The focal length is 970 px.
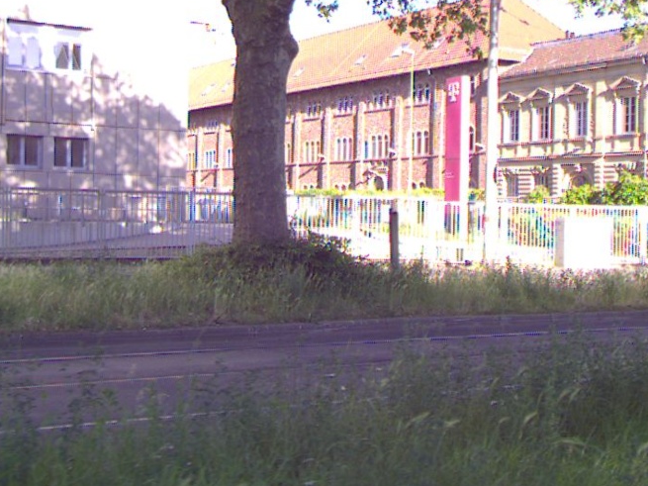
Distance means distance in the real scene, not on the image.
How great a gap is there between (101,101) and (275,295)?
123 ft

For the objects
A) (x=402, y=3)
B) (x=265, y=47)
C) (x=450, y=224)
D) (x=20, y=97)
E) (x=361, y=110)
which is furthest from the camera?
(x=361, y=110)

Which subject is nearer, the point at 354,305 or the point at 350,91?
the point at 354,305

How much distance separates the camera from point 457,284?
48.0ft

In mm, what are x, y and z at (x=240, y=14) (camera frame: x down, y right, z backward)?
(-3293, -1264, -14439)

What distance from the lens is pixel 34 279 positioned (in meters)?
12.6

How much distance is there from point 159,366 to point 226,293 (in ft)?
12.4

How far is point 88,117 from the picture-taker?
47379 millimetres

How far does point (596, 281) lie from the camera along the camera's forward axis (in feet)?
54.3

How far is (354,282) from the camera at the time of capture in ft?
47.5

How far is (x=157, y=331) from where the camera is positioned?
1118cm

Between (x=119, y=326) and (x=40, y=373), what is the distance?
248cm

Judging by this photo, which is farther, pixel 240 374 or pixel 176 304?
pixel 176 304

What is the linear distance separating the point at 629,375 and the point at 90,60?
4482 centimetres

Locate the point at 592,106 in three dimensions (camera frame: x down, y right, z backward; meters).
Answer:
(-7.63, 15.36, -57.79)

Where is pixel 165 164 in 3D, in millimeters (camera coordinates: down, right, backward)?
(-3921, -8277, -50011)

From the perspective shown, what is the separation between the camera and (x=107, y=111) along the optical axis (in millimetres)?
47977

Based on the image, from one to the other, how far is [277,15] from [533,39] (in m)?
55.8

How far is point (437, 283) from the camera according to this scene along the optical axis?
15.1 meters

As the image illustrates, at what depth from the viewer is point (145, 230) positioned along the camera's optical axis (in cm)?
3065

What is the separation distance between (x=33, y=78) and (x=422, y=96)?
32293 mm

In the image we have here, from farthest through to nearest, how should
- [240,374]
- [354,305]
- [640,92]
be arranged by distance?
[640,92], [354,305], [240,374]
